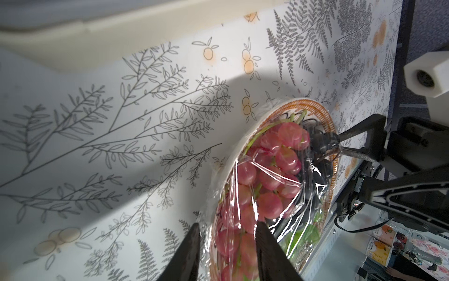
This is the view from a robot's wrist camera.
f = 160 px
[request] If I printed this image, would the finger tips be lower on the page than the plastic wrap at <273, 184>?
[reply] Yes.
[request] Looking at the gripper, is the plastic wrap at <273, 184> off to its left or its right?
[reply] Confirmed: right.
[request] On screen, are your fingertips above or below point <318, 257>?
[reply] In the photo, the fingertips are above point <318, 257>.
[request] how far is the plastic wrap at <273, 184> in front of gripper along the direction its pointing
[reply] Still 1.4 inches.
